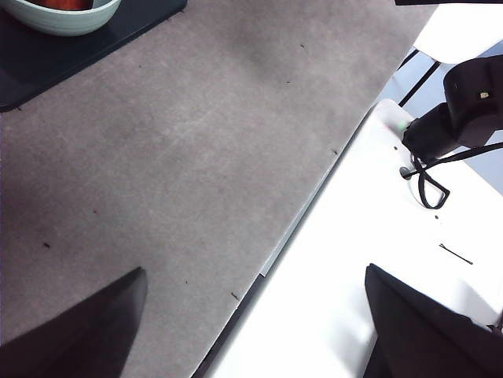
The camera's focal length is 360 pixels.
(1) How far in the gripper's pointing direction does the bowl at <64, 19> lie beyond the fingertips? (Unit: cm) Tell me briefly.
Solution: Around 22.3 centimetres forward.
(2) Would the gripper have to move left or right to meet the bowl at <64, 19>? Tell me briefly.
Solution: The bowl at <64, 19>? left.
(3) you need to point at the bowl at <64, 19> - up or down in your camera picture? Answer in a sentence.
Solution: Move up in the image.
